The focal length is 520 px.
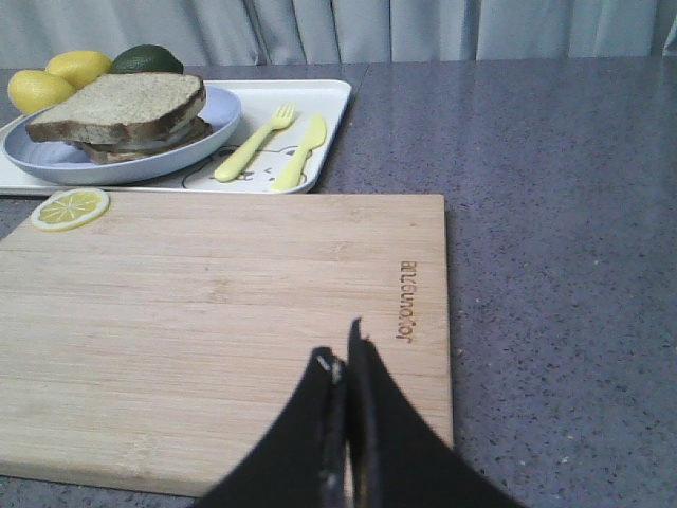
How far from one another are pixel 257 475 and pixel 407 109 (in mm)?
552

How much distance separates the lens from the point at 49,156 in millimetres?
529

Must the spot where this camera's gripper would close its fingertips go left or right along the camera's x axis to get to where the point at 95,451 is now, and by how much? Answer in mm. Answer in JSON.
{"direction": "left", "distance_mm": 115}

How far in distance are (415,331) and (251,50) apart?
0.58 meters

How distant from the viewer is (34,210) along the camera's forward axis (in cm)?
46.6

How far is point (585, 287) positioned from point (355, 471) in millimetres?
285

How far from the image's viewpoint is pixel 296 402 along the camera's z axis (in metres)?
0.09

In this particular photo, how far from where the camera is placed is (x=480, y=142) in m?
0.50

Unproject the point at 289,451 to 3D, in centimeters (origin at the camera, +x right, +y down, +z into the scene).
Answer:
(-0.6, 3.0, 7.4)

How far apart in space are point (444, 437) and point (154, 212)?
28.3cm

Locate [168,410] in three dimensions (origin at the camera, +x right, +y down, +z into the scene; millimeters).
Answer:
(-82, 83, 260)

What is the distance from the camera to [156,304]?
324 millimetres

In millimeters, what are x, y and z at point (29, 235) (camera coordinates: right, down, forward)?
(-233, -5, 400)

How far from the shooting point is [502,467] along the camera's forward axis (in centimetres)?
24.0

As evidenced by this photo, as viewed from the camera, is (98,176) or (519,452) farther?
(98,176)

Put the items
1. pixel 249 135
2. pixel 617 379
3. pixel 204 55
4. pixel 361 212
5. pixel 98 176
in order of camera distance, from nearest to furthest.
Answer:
pixel 617 379
pixel 361 212
pixel 98 176
pixel 249 135
pixel 204 55

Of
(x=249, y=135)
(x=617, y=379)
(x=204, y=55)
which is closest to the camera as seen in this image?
(x=617, y=379)

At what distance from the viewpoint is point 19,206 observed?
472mm

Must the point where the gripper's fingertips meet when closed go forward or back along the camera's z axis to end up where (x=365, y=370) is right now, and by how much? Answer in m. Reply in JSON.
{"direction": "back", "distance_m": 0.019}

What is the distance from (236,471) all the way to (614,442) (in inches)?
9.27

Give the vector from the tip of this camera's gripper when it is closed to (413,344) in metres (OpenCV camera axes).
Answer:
(0.039, 0.023, 0.165)

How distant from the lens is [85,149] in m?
0.49

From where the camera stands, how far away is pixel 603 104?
550mm

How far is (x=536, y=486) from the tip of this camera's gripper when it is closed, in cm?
16.2

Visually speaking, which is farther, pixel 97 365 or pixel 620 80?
pixel 620 80

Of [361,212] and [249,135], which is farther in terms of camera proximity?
[249,135]

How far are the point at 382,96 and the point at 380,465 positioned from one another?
586mm
